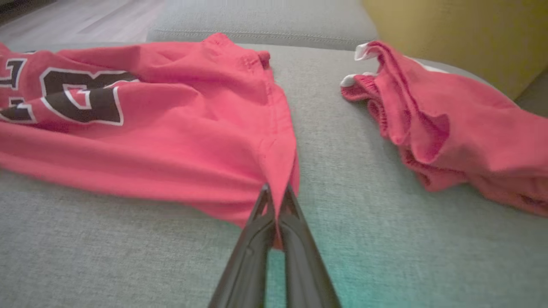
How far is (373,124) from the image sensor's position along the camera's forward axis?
186mm

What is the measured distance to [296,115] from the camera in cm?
18.6

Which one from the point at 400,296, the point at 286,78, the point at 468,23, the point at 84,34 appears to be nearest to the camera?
the point at 400,296

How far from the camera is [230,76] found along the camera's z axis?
184 mm

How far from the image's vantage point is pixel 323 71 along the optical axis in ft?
0.805

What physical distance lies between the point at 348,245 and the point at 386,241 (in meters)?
0.024

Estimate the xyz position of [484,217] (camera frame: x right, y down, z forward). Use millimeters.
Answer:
(144, 32, 139)

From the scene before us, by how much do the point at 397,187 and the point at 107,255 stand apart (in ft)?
0.605

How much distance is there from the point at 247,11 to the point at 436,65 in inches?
15.22

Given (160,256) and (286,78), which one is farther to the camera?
(286,78)

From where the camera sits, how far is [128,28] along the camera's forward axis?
1313 mm

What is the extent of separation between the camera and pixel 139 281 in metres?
0.107

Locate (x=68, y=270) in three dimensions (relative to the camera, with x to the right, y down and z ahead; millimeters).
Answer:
(-110, 53, 107)

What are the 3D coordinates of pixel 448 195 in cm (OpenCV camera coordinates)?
(12.3, 1.7, 14.6)

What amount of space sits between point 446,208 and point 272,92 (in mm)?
160

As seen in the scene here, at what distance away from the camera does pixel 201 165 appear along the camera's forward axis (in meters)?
0.132

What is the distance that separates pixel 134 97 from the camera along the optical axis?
15.5 cm

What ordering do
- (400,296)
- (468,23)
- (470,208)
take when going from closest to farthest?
(400,296), (470,208), (468,23)

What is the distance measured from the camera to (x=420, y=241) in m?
0.126

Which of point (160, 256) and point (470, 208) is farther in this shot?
point (470, 208)

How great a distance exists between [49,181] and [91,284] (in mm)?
81

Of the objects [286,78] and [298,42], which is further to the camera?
[298,42]

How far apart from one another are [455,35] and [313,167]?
456mm
